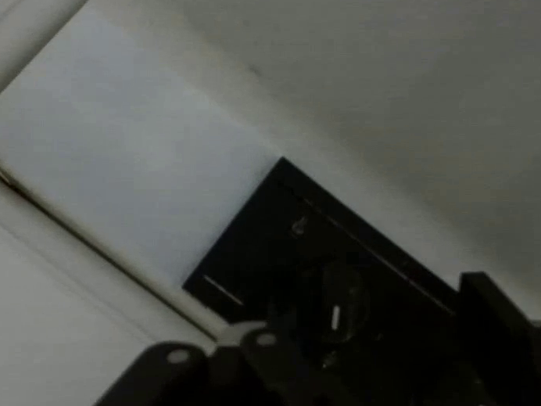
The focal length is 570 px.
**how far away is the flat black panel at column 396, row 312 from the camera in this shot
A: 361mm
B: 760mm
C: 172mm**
C: 172mm

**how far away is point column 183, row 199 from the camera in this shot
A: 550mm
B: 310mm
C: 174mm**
C: 174mm

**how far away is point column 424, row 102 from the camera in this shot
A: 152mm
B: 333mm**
A: 152mm

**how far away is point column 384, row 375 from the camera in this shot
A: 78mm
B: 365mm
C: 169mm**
C: 169mm

